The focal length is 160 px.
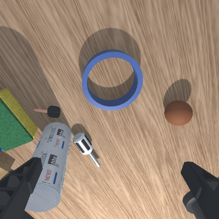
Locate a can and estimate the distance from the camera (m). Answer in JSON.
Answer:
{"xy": [52, 166], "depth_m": 0.199}

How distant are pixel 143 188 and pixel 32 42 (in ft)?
1.291

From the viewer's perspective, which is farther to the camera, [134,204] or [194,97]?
[134,204]

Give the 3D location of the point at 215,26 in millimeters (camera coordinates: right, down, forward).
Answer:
(150, -118, 239)

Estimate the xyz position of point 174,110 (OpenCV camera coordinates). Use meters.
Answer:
(0.102, 0.002, 0.260)

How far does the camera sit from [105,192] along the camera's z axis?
39.6 centimetres

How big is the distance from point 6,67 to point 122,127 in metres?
0.221

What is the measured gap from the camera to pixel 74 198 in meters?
0.398

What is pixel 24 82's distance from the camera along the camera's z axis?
24.6cm

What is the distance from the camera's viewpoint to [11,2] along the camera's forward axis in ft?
0.643

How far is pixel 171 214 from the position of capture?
0.468 m

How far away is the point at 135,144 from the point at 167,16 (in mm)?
226

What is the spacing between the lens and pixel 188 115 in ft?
0.846

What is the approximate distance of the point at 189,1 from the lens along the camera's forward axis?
0.220 meters

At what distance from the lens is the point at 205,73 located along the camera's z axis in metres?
0.272

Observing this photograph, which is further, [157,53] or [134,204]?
[134,204]

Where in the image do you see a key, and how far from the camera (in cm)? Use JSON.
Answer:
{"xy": [50, 111], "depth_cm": 27.1}

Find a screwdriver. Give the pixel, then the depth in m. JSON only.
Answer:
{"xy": [84, 146], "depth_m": 0.289}

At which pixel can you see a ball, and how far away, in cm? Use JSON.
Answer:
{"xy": [178, 113], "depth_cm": 25.7}

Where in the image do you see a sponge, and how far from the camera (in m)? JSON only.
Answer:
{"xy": [3, 120], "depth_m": 0.235}

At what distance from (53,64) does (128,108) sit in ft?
0.477
